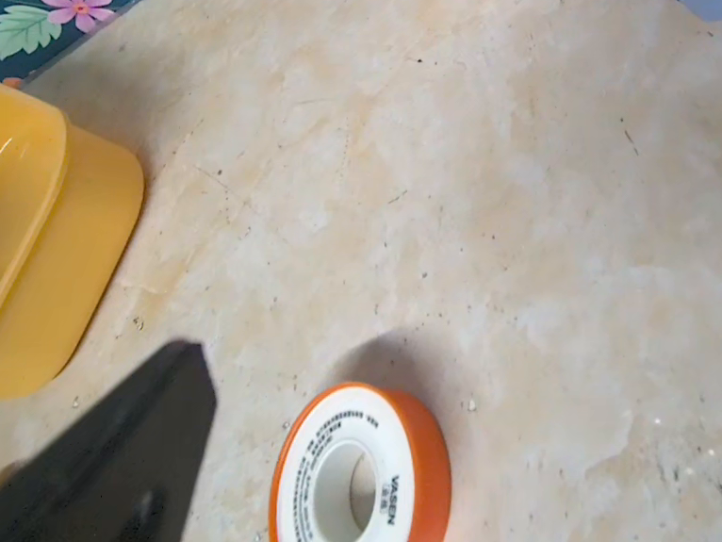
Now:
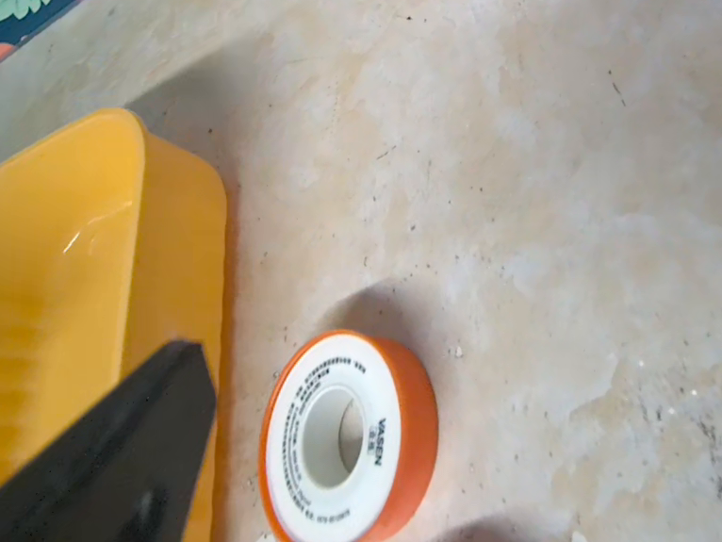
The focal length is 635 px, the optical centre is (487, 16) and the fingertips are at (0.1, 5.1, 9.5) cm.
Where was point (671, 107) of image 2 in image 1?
[684, 157]
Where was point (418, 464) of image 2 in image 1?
[432, 522]
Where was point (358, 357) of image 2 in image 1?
[370, 411]
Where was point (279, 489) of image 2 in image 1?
out of view
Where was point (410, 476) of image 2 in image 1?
[423, 535]
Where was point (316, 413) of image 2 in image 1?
[327, 468]
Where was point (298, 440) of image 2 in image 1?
[309, 496]
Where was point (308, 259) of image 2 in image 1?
[318, 306]
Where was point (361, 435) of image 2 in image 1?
[373, 491]
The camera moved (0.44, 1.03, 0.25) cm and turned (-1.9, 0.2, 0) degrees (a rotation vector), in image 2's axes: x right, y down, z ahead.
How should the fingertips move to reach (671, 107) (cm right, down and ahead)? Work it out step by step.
Match in image 1: (684, 157)
Lens distortion: small, but non-square pixels can throw off triangulation
Depth by eye ≈ 26.0 cm
Right of the camera ≈ 7.5 cm
Down from the camera ≈ 3.5 cm
Offset = (right, down, depth) - fingertips = (7.5, 3.5, 26.0) - (0.1, 5.1, 9.5) = (7.4, -1.6, 16.5) cm
Between the fingers? no
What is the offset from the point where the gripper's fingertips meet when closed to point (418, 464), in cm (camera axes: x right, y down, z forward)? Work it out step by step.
Match in image 1: (432, 522)
Lens distortion: small, but non-square pixels can throw off triangulation
Depth by eye ≈ 24.0 cm
Right of the camera ≈ -2.6 cm
Down from the camera ≈ 15.9 cm
Offset = (right, down, depth) - fingertips = (-2.6, 15.9, 24.0) - (0.1, 5.1, 9.5) = (-2.7, 10.8, 14.5) cm
Between the fingers? no
